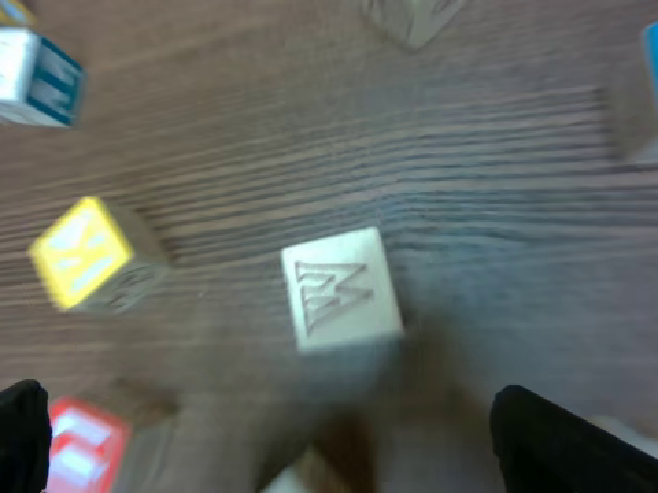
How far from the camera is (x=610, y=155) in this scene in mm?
146

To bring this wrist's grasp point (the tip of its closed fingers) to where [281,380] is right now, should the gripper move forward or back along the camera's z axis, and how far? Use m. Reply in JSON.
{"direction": "forward", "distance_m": 0.058}

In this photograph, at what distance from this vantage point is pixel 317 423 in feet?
0.484

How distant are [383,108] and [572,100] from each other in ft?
0.196

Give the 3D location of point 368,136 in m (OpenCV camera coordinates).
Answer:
(0.014, -0.040, 0.161)

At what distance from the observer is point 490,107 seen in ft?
0.510

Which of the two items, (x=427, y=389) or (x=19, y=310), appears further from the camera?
(x=19, y=310)

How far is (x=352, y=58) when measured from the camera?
168 mm

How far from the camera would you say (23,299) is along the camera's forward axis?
0.580 ft

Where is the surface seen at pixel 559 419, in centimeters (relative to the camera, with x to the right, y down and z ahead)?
(3.9, 3.0, 8.1)

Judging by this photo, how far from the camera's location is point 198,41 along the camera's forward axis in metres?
0.183

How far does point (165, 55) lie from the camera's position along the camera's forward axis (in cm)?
18.5

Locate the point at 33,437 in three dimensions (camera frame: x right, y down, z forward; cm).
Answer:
(-6.0, 3.9, 8.4)

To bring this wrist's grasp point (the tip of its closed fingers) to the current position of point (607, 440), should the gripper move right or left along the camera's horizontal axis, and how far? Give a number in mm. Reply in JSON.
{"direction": "right", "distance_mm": 54}

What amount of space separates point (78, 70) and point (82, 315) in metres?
0.111

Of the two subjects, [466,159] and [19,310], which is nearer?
[466,159]

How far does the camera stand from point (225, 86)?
0.176 meters

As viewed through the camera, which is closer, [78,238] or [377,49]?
[78,238]

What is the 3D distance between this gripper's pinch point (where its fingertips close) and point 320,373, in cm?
5.7

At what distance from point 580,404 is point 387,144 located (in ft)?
0.327

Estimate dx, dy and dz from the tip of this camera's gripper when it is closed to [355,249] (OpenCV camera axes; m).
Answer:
(0.018, -0.033, 0.030)

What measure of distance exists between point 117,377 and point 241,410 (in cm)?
5.3

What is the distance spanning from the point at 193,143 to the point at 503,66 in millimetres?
116

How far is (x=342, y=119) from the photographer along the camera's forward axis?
16.4 centimetres
